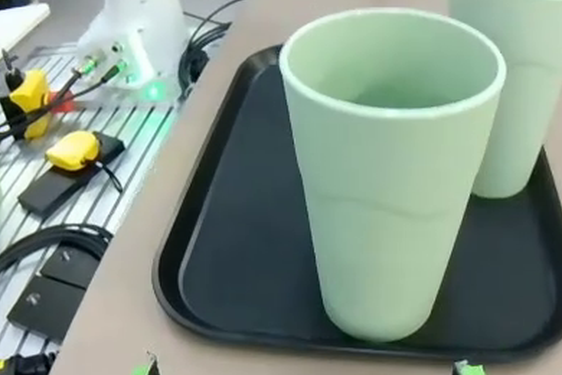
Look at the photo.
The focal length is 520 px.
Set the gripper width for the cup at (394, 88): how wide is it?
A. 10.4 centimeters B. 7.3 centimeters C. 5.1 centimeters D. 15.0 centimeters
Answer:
B
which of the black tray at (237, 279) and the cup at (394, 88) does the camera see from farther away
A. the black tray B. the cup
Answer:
A
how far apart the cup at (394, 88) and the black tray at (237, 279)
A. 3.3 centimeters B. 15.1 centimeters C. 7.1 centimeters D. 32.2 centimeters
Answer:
B
